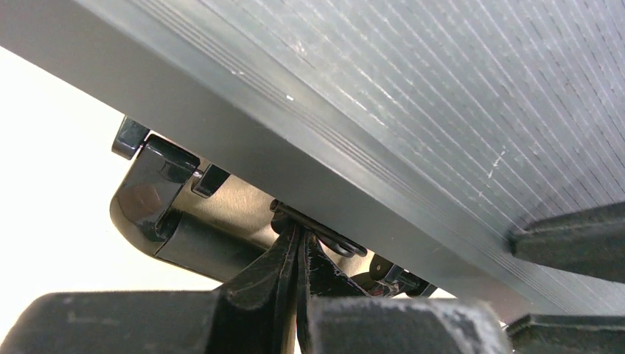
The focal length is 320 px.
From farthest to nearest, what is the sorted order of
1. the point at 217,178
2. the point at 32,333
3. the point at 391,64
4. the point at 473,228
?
the point at 217,178
the point at 473,228
the point at 391,64
the point at 32,333

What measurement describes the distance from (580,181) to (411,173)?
5.9cm

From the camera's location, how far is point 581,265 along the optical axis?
0.07m

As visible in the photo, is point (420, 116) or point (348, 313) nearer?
point (348, 313)

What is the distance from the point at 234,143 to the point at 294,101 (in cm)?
1.3

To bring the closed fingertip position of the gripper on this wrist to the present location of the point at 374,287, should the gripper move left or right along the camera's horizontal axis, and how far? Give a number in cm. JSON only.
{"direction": "right", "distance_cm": 3.7}

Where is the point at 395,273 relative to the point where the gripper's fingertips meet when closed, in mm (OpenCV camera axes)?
(45, 21, 3)

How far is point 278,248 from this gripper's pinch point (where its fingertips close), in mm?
40

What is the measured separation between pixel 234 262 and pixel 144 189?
52 millimetres

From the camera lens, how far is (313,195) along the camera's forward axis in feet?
0.21

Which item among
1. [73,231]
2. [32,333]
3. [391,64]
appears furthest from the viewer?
[73,231]

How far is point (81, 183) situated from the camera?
5.14 inches

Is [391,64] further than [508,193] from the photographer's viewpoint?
No

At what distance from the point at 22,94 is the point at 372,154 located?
13.5cm

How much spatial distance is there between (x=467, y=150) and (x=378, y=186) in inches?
0.87

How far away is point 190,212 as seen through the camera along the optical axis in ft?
0.48

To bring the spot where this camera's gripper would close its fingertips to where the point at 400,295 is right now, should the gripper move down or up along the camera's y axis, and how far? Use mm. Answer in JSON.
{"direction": "down", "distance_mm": 36}

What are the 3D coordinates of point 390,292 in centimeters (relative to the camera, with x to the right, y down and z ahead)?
(3.8, 5.8, 16.1)

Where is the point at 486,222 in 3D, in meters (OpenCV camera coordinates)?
(0.041, 0.011, 0.077)

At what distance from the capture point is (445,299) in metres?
0.03

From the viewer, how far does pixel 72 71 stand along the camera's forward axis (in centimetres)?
4.7

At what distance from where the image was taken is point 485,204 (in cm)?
7.5

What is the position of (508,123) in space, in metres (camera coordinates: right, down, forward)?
(0.043, -0.012, 0.070)

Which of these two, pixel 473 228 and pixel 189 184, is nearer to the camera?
pixel 473 228

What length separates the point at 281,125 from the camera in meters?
0.05

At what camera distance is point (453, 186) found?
0.228ft

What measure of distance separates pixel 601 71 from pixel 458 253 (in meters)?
0.06
